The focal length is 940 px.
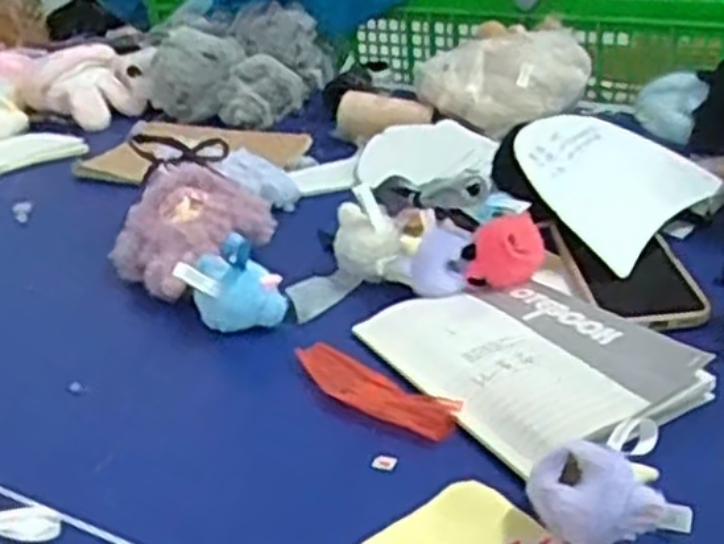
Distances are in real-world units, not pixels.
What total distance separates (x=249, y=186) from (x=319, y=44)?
0.366 meters

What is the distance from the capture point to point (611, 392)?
21.50 inches

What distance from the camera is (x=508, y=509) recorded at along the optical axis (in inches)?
19.23

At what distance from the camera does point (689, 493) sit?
0.479 metres

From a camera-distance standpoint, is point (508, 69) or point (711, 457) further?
point (508, 69)

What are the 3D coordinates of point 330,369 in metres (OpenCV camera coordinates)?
(-0.021, 0.063, 0.613)

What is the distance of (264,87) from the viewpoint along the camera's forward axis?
104.1 centimetres

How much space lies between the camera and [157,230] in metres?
0.739

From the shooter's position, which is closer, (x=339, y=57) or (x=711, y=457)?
(x=711, y=457)

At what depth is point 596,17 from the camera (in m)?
1.059

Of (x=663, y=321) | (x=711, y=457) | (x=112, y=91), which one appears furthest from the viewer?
(x=112, y=91)

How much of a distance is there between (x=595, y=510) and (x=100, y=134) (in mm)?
802

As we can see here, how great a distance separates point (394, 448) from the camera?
1.785 ft

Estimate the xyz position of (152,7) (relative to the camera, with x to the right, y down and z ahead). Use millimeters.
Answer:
(-306, -386, 1382)

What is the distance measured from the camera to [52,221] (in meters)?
0.872

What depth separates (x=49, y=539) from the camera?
49.3cm

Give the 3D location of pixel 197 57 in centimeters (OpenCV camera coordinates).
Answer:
(-18.5, -24.1, 106.1)

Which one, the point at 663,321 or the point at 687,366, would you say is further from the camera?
the point at 663,321

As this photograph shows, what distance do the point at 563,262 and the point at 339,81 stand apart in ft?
1.395

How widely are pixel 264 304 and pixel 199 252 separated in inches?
3.08

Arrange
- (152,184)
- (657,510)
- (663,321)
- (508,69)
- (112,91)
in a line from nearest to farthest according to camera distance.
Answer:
(657,510)
(663,321)
(152,184)
(508,69)
(112,91)

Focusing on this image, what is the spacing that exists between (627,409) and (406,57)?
0.742 meters

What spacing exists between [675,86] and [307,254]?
437 millimetres
